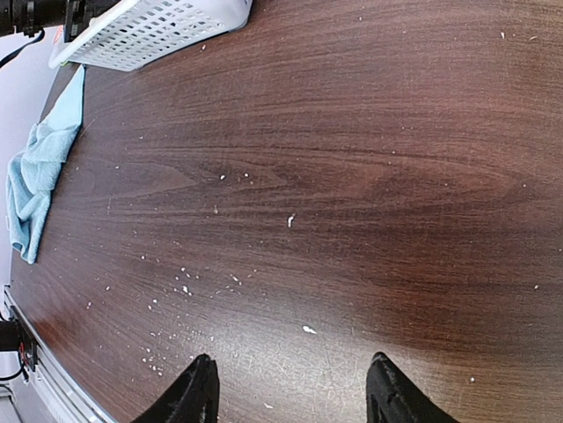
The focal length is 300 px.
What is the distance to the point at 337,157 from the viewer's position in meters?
0.18

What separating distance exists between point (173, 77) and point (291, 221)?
0.21 m

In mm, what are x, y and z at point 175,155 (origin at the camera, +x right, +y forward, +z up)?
(-98, 249, 48)

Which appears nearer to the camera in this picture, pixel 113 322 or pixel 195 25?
pixel 195 25

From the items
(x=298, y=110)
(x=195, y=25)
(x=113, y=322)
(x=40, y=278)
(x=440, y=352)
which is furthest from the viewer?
(x=40, y=278)

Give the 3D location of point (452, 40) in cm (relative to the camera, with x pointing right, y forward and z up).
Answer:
(11.2, 15.7, 11.3)

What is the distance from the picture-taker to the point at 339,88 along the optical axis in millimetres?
189

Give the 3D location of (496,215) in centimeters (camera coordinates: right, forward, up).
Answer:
(11.3, 13.3, -0.3)

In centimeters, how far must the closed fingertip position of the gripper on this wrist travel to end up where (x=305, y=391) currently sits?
9.2

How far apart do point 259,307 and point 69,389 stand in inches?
14.39

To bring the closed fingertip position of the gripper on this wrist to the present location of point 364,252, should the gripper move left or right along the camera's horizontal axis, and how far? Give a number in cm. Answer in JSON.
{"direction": "right", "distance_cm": 4.3}

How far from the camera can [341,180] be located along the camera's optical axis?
0.582 feet

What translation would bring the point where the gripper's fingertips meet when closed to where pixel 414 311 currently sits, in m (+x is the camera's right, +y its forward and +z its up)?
(0.068, 0.053, 0.000)

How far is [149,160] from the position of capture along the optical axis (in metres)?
0.27

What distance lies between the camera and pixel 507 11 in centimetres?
13.9

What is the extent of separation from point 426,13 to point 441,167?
0.12m

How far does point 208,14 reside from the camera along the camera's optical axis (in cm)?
21.1

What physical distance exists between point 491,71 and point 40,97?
0.90 metres

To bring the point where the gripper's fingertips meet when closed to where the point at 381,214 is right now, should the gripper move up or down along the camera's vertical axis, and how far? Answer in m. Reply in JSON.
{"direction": "up", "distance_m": 0.052}

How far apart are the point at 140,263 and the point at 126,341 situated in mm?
82

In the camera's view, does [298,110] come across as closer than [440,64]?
No

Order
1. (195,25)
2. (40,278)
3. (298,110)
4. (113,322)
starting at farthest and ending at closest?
(40,278), (113,322), (195,25), (298,110)

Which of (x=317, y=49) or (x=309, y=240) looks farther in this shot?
(x=317, y=49)

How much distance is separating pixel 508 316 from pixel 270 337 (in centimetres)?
14.3

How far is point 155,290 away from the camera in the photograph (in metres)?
0.23

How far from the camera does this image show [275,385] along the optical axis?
172 mm

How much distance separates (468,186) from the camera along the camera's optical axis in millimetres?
143
